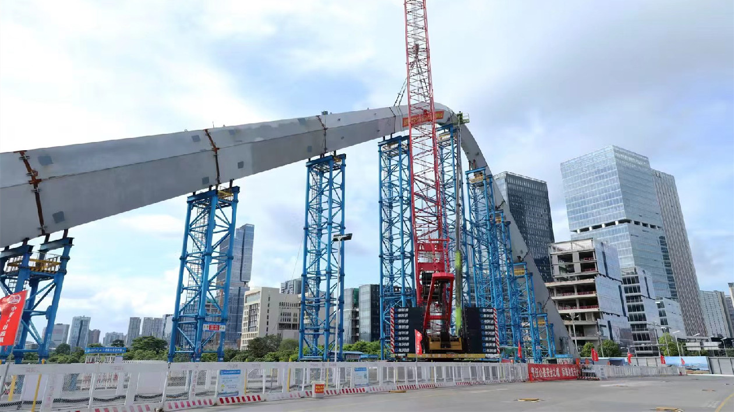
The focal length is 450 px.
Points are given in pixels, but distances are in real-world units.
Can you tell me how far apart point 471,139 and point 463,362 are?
4148 centimetres

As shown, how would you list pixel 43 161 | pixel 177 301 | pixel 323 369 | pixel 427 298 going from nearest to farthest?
pixel 43 161, pixel 323 369, pixel 177 301, pixel 427 298

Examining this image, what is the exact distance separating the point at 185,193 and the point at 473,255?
159 feet

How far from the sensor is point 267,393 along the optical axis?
21188 mm

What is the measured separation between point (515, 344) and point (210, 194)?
50.3 meters

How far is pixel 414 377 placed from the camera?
2938 cm

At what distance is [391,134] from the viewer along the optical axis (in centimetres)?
5303

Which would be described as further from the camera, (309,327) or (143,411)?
(309,327)

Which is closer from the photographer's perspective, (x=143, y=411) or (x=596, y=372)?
(x=143, y=411)

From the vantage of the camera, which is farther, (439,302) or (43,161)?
(439,302)

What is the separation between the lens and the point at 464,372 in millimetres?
33219

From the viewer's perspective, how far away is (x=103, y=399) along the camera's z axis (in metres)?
18.3

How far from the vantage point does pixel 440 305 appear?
127ft

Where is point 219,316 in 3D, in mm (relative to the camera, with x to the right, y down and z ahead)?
(-11263, 8497, 34562)

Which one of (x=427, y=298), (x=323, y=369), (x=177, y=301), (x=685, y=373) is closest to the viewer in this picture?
(x=323, y=369)

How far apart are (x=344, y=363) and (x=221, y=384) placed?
780 centimetres

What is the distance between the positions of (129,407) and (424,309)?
27.4 meters

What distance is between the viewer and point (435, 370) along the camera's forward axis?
101 feet

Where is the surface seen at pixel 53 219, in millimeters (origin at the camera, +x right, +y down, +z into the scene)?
(-13987, 610, 20125)

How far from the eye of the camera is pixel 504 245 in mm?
69938

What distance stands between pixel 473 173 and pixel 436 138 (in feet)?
51.4

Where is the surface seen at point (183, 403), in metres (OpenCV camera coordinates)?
(-7.17, 7.74, 17.67)

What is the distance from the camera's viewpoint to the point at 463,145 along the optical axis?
70125mm
